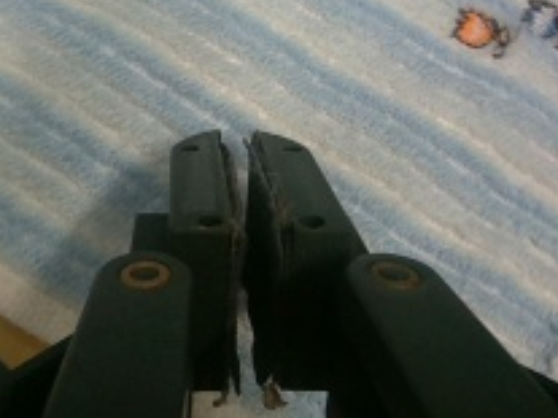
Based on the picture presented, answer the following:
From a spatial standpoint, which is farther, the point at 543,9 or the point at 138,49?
the point at 543,9

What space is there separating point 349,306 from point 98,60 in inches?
2.85

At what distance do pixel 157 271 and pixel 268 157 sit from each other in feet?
0.097

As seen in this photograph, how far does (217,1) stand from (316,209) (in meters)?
0.061

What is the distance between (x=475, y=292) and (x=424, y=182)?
0.96 inches

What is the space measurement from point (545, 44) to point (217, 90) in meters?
0.077

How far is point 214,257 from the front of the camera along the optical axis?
0.252 feet

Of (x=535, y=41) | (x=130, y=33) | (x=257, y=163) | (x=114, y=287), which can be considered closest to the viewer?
(x=114, y=287)

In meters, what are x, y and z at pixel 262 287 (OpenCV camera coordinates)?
(-0.003, 0.011, 0.086)

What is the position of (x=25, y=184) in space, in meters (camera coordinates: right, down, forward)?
(-0.048, -0.004, 0.106)

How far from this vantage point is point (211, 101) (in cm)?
11.8

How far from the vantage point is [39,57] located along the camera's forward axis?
4.30 inches

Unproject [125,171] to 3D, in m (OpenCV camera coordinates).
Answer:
(-0.029, -0.007, 0.105)

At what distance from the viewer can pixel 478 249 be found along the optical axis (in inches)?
5.11

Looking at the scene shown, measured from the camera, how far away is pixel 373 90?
5.05 inches

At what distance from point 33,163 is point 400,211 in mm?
75

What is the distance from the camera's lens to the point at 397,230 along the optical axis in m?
0.126

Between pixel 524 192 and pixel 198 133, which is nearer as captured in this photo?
pixel 198 133

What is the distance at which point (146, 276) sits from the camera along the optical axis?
7.1 centimetres

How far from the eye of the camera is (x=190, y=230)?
0.076 meters

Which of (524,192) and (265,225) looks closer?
(265,225)

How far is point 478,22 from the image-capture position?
0.452 ft

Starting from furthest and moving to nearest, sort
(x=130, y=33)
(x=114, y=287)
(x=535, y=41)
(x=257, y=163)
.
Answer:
(x=535, y=41) → (x=130, y=33) → (x=257, y=163) → (x=114, y=287)
